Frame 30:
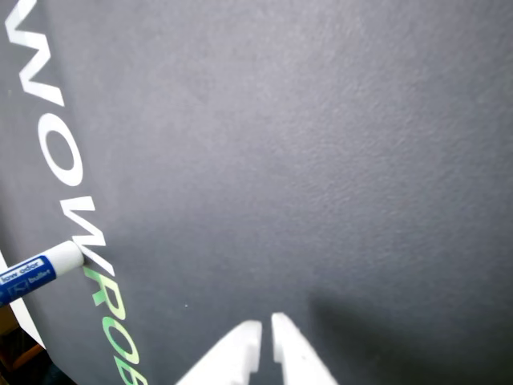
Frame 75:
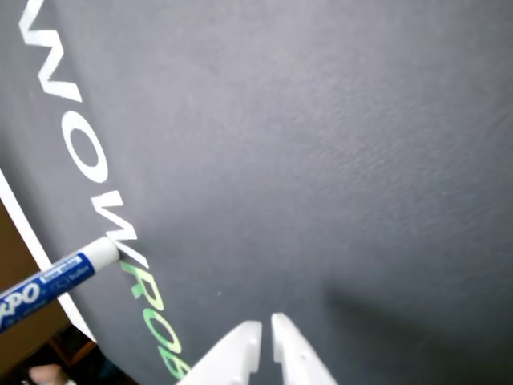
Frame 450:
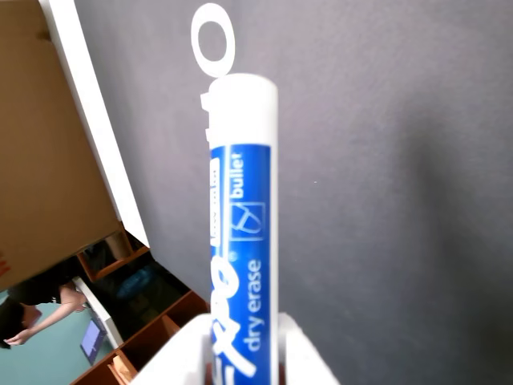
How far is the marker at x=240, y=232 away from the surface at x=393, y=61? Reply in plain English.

I'd say 3.5 inches.

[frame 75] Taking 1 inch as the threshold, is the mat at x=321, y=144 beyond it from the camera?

Yep.

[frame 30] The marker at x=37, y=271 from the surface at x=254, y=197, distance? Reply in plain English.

roughly 5.7 inches

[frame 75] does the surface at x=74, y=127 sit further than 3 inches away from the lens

Yep.

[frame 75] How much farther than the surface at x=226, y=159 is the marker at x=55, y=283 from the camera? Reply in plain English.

By about 2.4 inches.

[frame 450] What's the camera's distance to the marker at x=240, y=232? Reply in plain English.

Roughly 3.1 inches.

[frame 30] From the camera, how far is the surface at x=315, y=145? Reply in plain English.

Around 2.9 inches.

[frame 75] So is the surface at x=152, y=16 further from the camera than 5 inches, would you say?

Nope.

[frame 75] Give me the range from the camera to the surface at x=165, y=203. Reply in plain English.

I'd say 4.9 inches.

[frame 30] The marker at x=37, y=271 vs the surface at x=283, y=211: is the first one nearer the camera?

Nope.

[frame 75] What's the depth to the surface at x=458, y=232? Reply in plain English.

It's roughly 2.4 inches from the lens.

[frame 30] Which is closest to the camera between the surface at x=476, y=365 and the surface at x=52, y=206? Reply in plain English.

Should be the surface at x=476, y=365.

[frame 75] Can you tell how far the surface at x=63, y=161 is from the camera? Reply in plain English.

Approximately 6.7 inches.

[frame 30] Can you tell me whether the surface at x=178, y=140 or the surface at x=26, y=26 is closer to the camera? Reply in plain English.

It looks like the surface at x=178, y=140 is nearer.

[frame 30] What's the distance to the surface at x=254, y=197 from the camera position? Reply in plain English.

3.5 inches.

